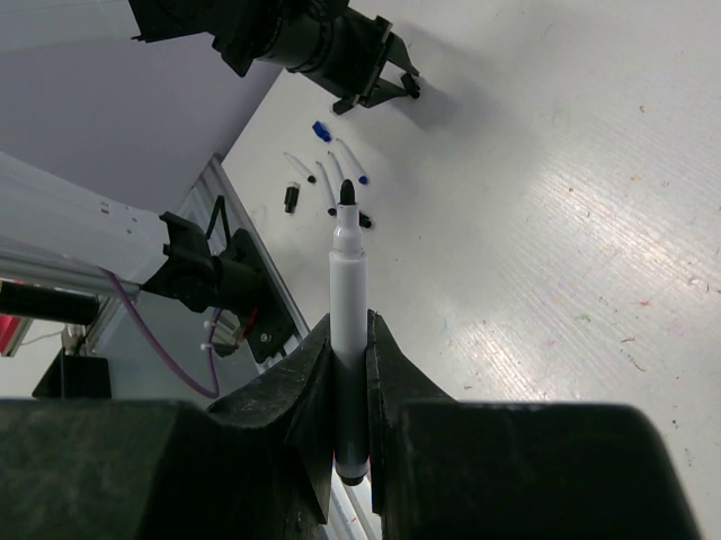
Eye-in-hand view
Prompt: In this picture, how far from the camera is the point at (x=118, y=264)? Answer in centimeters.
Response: 42.6 centimeters.

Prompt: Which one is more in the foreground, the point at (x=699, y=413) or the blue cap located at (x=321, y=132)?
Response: The point at (x=699, y=413).

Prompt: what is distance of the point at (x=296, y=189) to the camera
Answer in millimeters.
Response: 576 millimeters.

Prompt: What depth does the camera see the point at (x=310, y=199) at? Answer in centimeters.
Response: 55.9 centimeters.

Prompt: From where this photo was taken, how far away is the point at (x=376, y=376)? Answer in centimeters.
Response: 9.2 centimeters.

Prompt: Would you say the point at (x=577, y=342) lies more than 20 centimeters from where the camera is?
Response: Yes.

